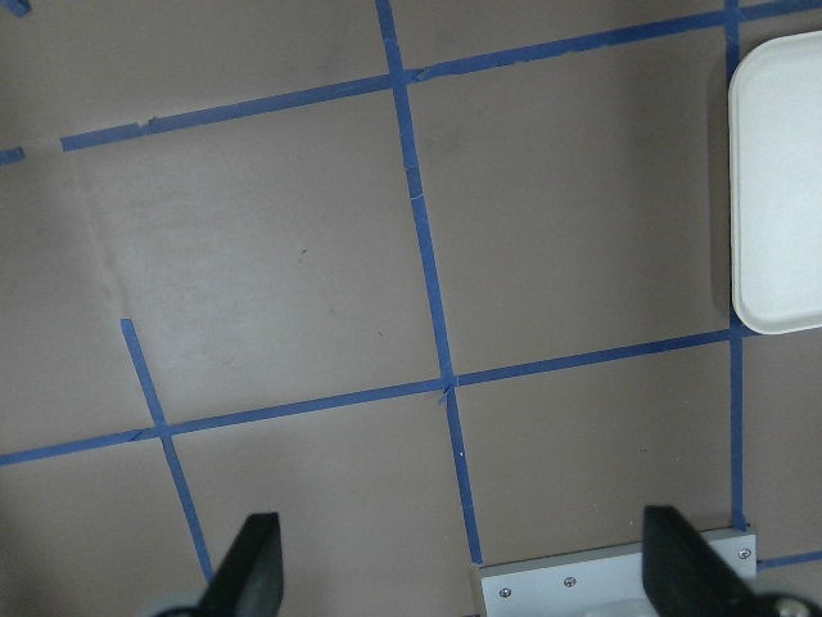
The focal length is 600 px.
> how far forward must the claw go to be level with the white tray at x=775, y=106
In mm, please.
293
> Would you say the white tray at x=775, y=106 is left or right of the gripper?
right
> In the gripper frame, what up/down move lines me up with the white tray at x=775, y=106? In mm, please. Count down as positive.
-173
